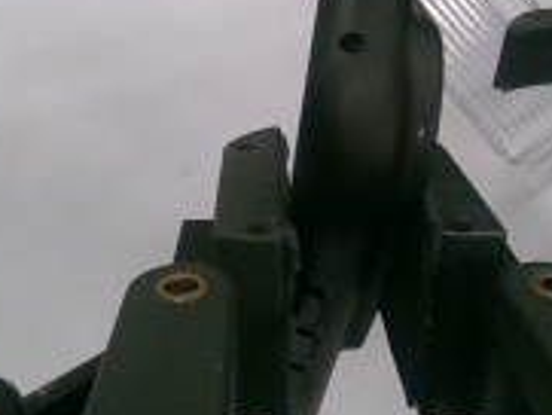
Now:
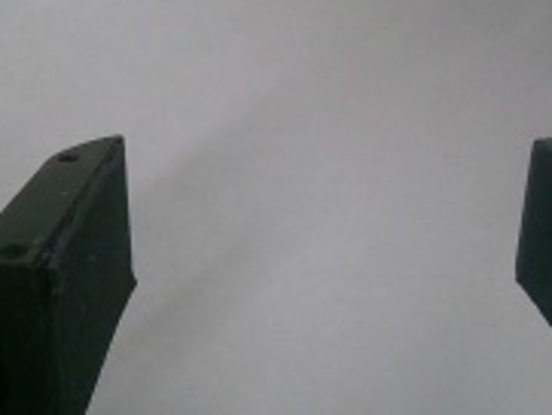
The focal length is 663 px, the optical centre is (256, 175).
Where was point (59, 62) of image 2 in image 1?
out of view
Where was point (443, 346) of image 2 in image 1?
out of view
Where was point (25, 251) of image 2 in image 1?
on the gripper
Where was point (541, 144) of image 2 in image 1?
on the gripper
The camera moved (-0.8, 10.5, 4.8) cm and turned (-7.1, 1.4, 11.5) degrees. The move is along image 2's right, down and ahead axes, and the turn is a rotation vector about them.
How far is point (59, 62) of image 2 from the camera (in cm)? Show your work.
Same point in image 1: out of view, so can't triangulate
Depth by eye ~ 17.3 cm
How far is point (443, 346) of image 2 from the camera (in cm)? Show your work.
Same point in image 1: out of view, so can't triangulate
Depth by eye ~ 17.1 cm
